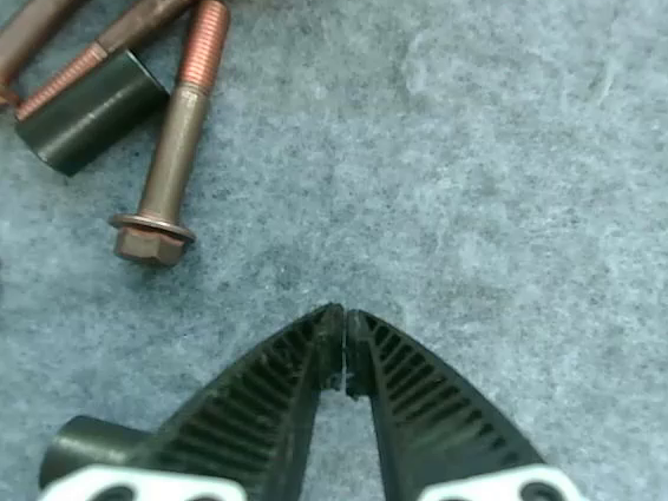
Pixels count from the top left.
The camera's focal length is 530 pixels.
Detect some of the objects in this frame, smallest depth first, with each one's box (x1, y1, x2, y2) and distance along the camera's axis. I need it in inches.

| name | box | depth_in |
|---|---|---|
| black metal cylinder | [39, 416, 149, 489] | 4.8 |
| black metal cylinder | [17, 51, 169, 176] | 5.3 |

